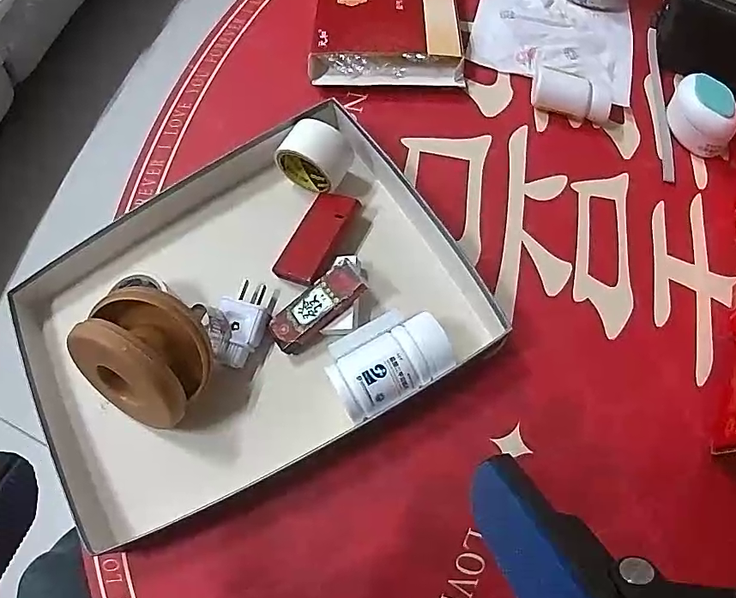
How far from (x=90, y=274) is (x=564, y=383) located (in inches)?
13.54

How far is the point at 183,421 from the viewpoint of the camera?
0.32 m

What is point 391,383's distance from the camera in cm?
28.7

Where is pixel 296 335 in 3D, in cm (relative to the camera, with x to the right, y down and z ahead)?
(-4.3, 2.2, 31.8)

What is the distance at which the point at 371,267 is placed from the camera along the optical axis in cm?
35.1

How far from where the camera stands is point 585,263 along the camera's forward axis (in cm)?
34.8

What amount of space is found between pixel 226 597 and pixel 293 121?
12.71 inches

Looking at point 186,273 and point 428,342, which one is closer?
point 428,342

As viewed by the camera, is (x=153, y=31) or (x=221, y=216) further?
(x=153, y=31)

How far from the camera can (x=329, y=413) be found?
31.7 cm

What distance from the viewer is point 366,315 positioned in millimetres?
338

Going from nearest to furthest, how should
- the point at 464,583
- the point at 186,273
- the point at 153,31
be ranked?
the point at 464,583 → the point at 186,273 → the point at 153,31

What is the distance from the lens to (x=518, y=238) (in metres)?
0.36

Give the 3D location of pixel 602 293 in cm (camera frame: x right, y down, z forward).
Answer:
(16.3, -0.4, 34.0)

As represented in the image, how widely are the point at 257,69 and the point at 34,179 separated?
30.59 inches

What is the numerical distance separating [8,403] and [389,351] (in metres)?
0.81

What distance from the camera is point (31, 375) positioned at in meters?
0.30

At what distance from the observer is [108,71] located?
1019 mm

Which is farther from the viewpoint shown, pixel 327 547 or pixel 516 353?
pixel 516 353

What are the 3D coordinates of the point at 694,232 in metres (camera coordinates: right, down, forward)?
(0.257, -0.050, 0.353)

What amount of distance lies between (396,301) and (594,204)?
0.17m

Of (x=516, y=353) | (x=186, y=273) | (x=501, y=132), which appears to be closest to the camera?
(x=516, y=353)

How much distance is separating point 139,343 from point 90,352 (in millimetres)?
36
